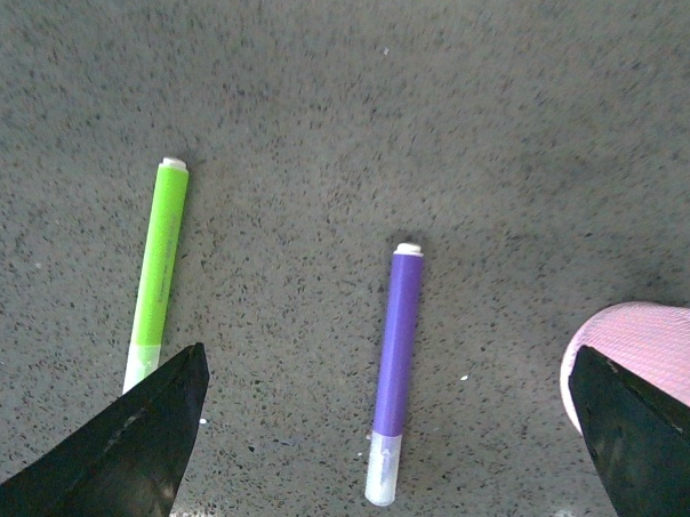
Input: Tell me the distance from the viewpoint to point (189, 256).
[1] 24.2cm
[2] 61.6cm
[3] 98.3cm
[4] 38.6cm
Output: 1
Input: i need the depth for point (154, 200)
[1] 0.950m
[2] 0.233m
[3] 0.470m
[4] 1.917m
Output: 2
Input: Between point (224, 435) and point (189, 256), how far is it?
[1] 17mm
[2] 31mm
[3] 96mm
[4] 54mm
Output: 3
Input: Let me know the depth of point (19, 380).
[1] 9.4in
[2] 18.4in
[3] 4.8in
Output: 1
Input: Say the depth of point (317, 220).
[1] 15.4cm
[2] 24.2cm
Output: 2
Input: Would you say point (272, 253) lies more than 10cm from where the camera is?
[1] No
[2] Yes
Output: 2
